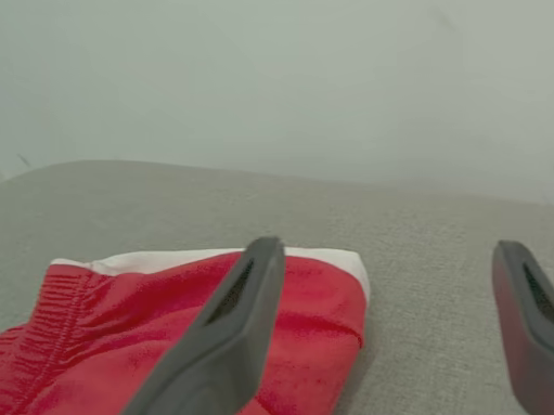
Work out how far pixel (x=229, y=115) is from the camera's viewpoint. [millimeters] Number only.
792
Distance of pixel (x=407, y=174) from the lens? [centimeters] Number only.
67.7
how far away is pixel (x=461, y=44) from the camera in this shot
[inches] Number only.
21.6
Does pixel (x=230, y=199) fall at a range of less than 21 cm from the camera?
No.
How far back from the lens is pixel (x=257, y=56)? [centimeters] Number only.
70.9
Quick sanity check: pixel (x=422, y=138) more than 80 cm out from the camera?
No.
